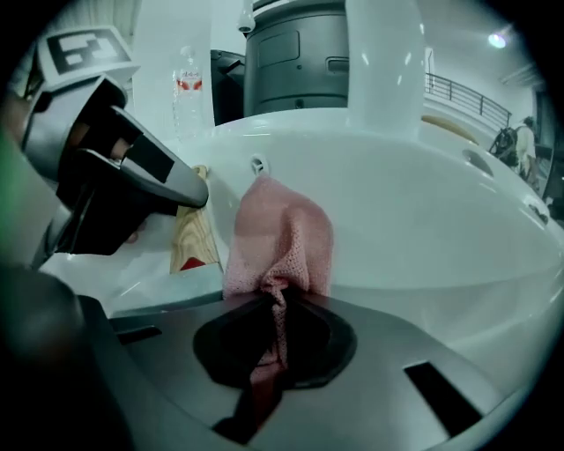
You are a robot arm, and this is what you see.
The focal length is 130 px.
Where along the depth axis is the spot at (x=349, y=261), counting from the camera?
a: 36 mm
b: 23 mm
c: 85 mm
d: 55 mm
c: 85 mm
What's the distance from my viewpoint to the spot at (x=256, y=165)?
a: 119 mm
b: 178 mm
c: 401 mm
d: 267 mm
a: 119 mm
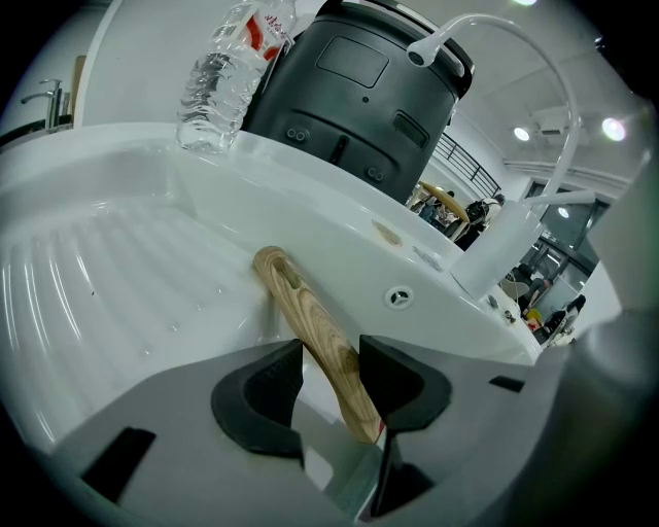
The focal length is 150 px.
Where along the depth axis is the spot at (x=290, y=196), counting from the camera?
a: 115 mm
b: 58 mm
a: 115 mm
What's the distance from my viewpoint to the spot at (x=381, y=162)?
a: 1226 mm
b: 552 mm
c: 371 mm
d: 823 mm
c: 371 mm
